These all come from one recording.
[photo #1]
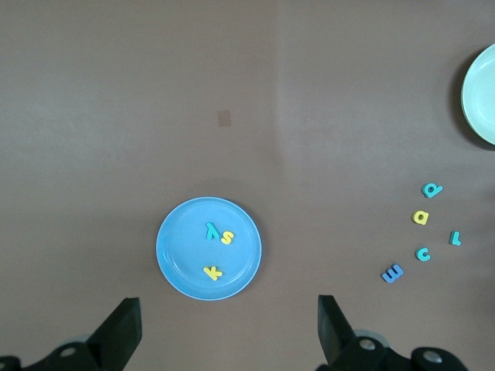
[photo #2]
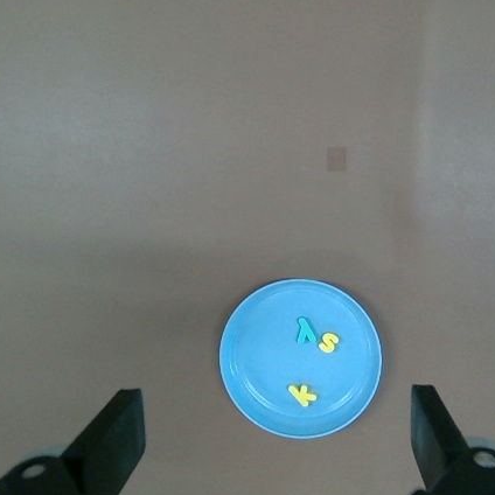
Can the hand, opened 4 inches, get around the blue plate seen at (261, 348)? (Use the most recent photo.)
Nope
